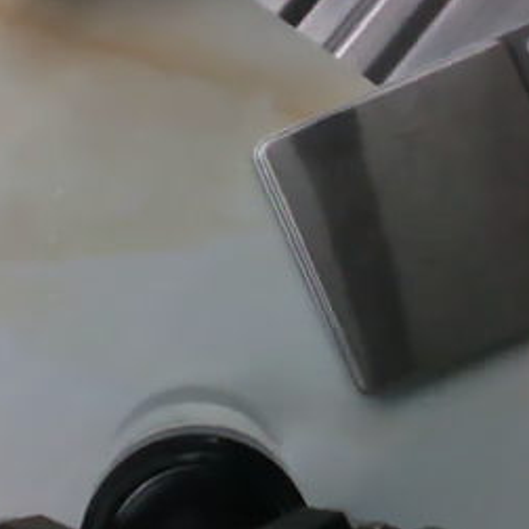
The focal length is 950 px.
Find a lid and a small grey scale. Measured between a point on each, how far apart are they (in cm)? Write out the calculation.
Lid: at (187, 492), depth: about 24.9 cm
Small grey scale: at (456, 196), depth: about 35.0 cm
Offset in the image plane: about 13.0 cm
Depth offset = 35.0 - 24.9 = 10.1 cm
Total distance = sqrt(offset in the image plane^2 + depth offset^2) = sqrt(13.0^2 + 10.1^2) = 16.5 cm
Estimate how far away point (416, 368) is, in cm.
34.9
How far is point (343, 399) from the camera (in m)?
0.361
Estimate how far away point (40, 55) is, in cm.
36.4
